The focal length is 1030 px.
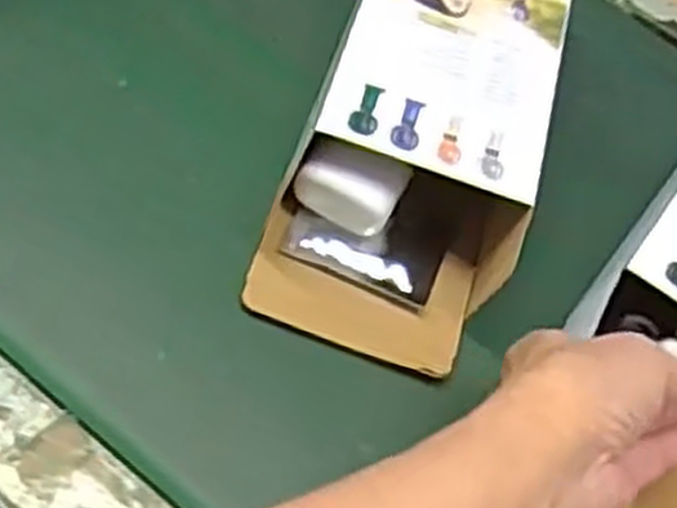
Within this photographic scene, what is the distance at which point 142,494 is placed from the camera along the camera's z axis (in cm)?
37.6

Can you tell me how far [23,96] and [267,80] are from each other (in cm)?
13.0

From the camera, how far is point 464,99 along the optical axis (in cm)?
46.5

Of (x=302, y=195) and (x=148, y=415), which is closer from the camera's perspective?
(x=148, y=415)

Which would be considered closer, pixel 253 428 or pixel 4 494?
pixel 4 494

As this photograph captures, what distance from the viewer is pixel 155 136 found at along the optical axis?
0.503 m

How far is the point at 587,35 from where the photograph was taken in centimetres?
58.9

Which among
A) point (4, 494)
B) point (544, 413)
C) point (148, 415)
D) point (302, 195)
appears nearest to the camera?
point (544, 413)

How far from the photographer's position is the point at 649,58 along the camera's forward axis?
59.0cm

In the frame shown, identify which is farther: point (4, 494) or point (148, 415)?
point (148, 415)

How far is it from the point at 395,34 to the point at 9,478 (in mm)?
259

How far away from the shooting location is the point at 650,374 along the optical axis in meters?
0.351

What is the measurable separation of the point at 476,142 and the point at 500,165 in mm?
15

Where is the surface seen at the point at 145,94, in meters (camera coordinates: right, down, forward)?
(-0.098, -0.080, 0.514)

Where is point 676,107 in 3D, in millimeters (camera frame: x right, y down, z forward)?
(179, -78, 567)

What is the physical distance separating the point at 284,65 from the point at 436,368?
0.200 m

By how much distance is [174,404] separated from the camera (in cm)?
40.5

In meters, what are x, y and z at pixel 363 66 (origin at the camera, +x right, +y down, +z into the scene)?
(0.010, -0.083, 0.460)

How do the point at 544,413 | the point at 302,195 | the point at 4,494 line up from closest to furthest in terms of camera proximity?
the point at 544,413 < the point at 4,494 < the point at 302,195

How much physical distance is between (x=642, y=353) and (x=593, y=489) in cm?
5.7

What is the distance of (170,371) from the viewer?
414 millimetres

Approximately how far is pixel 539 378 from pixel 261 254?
0.162m

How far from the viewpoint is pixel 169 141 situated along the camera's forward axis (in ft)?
1.655
